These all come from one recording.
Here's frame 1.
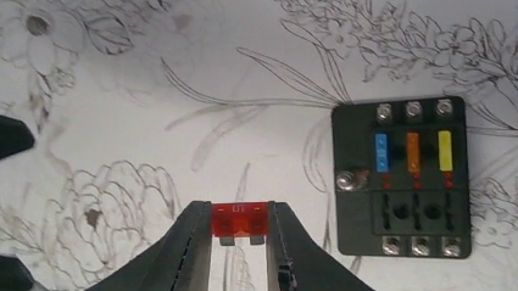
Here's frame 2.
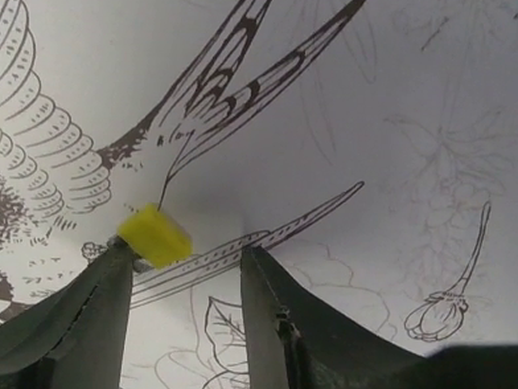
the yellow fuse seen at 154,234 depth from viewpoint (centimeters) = 14.2
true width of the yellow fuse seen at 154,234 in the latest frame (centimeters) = 1.9
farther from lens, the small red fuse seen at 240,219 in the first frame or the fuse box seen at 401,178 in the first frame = fuse box
